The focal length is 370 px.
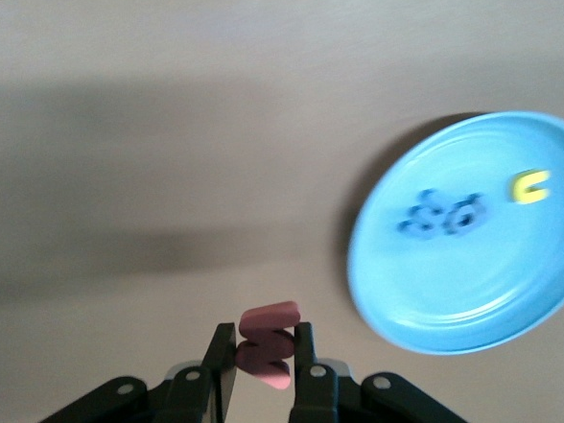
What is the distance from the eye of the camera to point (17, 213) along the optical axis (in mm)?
249

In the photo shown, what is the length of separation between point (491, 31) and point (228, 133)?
0.18 metres

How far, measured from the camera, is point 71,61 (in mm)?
217

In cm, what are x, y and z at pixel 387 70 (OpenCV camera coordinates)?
(6.8, -9.1, 23.6)

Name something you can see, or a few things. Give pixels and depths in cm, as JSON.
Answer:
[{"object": "coral red letter", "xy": [266, 342], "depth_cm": 14.6}, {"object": "blue plate", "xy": [479, 310], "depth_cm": 31.4}]

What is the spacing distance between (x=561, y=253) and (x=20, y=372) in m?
0.45

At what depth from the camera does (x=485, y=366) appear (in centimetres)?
35.3

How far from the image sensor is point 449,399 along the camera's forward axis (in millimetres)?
366

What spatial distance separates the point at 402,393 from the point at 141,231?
8.31 inches

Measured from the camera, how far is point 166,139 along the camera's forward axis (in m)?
0.24

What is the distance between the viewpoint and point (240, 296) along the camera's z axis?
0.29 metres

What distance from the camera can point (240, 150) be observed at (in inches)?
9.74

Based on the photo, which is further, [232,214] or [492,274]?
[492,274]

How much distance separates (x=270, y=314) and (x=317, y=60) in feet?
0.53

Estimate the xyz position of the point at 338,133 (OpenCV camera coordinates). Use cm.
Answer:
(3.8, -5.2, 24.9)

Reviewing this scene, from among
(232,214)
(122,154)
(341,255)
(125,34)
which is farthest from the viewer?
(341,255)

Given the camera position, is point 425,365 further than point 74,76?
Yes

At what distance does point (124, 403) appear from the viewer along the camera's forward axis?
0.10 m
